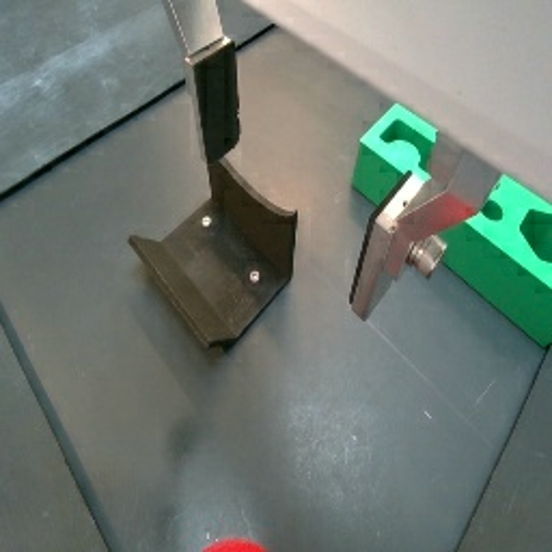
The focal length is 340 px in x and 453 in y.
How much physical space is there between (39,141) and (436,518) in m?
0.50

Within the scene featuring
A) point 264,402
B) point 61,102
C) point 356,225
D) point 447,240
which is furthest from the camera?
point 61,102

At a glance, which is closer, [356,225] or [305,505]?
[305,505]

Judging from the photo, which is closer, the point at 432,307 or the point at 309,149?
the point at 432,307

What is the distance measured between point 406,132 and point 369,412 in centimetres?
24.2

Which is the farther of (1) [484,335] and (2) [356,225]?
(2) [356,225]

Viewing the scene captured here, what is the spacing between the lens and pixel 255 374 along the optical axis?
301mm

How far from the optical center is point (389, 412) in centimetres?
28.6

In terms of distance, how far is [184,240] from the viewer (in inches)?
13.99

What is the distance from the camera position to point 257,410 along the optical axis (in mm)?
286

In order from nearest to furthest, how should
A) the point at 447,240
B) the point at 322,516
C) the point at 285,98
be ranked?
the point at 322,516 → the point at 447,240 → the point at 285,98

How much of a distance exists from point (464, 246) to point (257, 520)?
0.27 meters

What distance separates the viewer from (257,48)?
1.748ft

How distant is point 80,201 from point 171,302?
16.0 cm

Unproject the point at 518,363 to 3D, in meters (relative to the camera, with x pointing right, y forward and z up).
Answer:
(0.229, 0.306, -0.060)

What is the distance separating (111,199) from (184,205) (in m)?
0.09

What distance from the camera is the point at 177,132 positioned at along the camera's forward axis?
0.44 meters

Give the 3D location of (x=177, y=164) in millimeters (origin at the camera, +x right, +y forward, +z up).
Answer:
(-114, 416, 103)

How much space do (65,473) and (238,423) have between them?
0.432 feet

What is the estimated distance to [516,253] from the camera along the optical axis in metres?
0.30

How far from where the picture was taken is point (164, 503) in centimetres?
25.4

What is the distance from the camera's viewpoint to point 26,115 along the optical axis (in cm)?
39.6

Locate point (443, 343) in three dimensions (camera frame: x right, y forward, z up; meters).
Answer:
(0.163, 0.314, -0.048)
